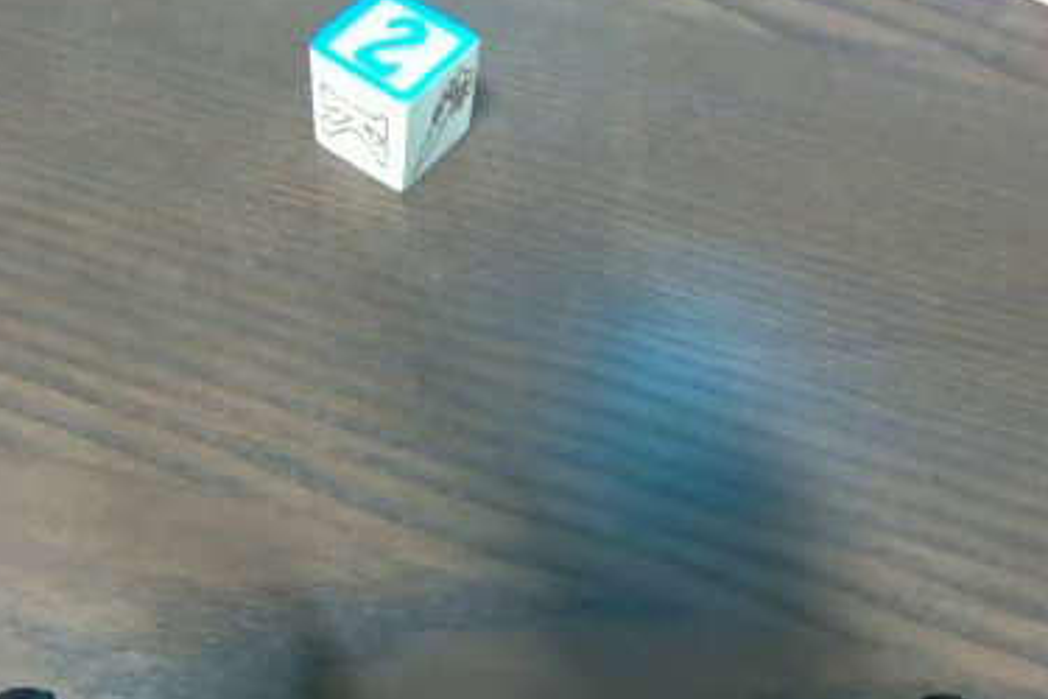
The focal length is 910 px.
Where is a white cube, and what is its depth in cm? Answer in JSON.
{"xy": [392, 57], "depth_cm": 20.6}
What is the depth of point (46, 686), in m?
0.168
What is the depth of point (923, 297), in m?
0.230
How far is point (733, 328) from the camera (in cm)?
22.0
